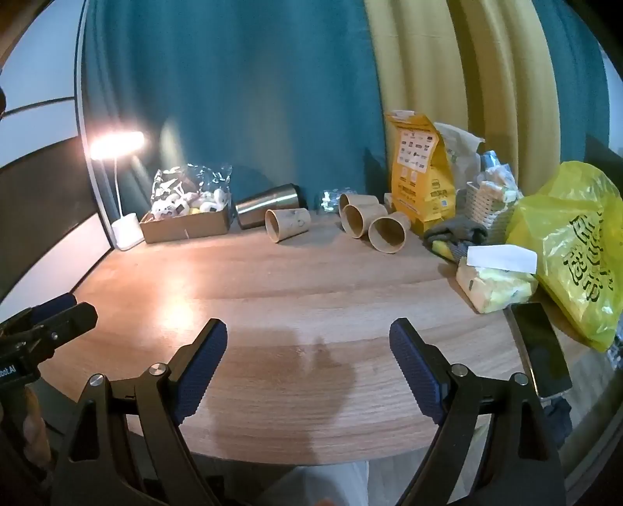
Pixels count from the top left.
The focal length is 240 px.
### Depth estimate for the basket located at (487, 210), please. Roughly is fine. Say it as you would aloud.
Thirty-six centimetres

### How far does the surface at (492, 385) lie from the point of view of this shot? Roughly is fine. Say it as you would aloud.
Six centimetres

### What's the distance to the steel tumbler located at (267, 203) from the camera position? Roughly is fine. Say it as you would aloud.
Fifty-six centimetres

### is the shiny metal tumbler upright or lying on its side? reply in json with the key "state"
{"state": "lying on its side"}

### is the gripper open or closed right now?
the gripper is open.

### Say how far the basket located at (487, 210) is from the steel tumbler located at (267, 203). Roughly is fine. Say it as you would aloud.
Forty-nine centimetres

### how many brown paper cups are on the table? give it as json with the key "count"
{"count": 4}

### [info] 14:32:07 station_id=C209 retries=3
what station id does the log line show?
it's C209

